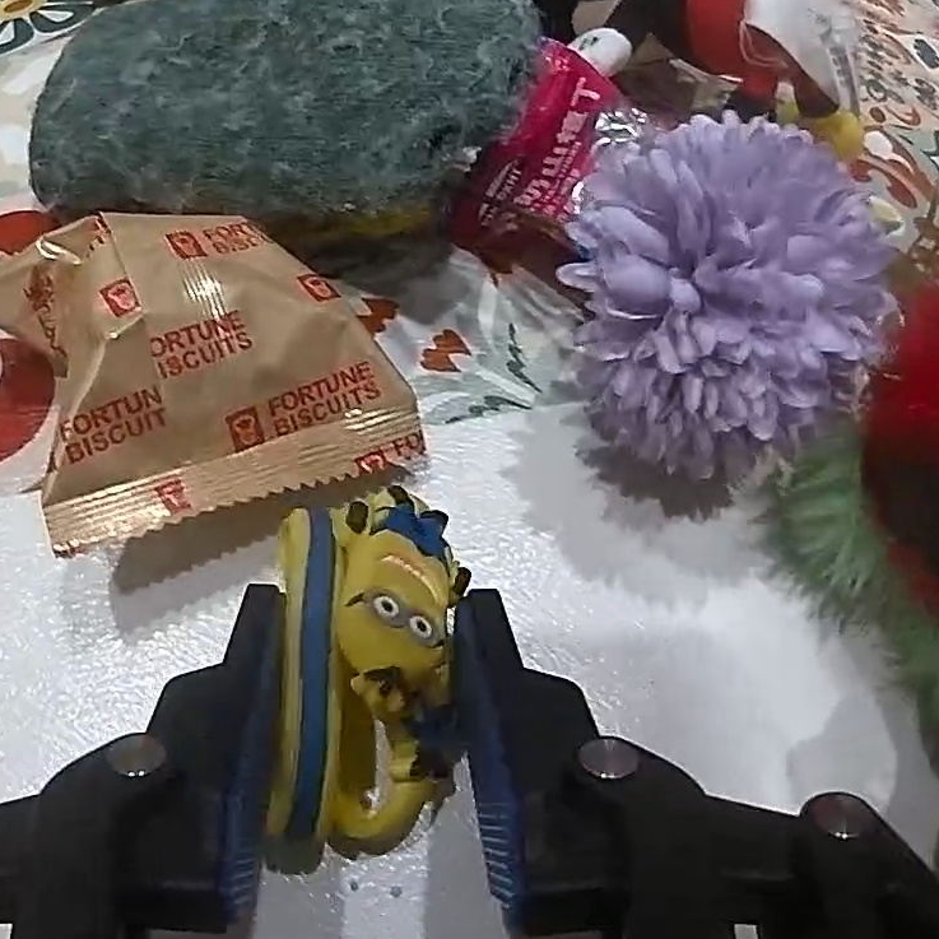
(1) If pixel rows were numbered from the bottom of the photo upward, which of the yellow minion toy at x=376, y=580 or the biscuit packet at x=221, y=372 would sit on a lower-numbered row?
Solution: the yellow minion toy
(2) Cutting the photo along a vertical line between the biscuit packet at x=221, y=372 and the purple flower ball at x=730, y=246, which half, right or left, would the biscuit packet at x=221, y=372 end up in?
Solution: left
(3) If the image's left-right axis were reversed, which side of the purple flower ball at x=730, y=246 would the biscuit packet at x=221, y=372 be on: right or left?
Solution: right
